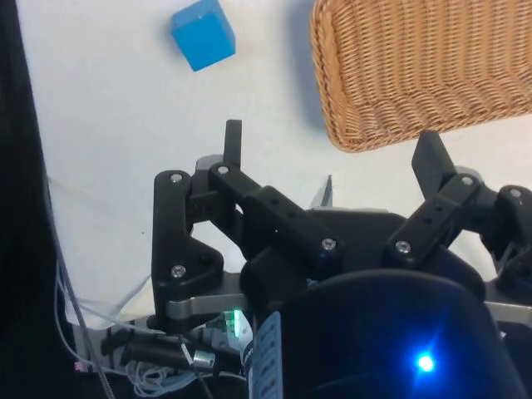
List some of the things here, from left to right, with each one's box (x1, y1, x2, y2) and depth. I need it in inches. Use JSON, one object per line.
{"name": "blue cube", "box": [171, 0, 235, 71], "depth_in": 20.0}
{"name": "brown wicker basket", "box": [311, 0, 532, 152], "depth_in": 23.2}

